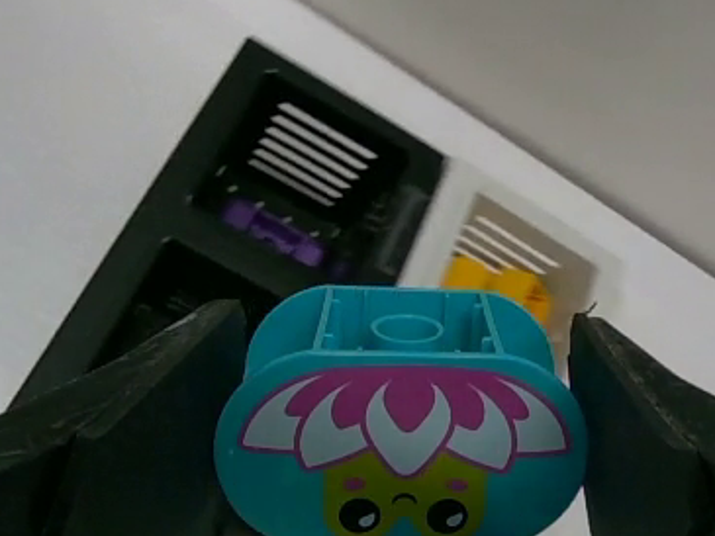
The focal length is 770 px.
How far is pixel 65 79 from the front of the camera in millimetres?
447

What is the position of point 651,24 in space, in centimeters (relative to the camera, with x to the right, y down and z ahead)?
(16.5, -13.7, 41.3)

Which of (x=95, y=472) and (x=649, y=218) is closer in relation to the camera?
(x=95, y=472)

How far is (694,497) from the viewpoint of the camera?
73mm

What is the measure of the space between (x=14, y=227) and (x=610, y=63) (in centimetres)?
34.6

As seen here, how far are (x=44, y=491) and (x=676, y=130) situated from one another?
471 millimetres

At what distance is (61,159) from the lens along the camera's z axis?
0.43m

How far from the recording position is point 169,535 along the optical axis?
113 mm

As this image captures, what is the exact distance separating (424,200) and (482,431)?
0.808ft

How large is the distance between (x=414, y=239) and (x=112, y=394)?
251 mm

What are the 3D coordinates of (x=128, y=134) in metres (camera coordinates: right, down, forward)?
(-0.129, -0.077, 0.450)

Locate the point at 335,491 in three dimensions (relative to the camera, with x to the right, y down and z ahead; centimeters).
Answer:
(-0.3, 3.3, 11.4)

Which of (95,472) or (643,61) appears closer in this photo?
(95,472)

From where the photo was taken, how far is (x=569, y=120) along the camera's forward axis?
0.51m

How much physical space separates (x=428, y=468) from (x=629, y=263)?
48.1cm

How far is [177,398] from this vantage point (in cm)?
11.3

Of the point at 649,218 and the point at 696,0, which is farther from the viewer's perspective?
the point at 649,218

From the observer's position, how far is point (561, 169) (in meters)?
0.55

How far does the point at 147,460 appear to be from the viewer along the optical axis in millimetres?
104

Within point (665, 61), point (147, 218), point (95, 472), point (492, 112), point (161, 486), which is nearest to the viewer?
point (95, 472)

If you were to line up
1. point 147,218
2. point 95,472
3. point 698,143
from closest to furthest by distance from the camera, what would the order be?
point 95,472 < point 147,218 < point 698,143

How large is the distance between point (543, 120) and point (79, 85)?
29.2 cm

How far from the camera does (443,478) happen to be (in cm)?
11.3
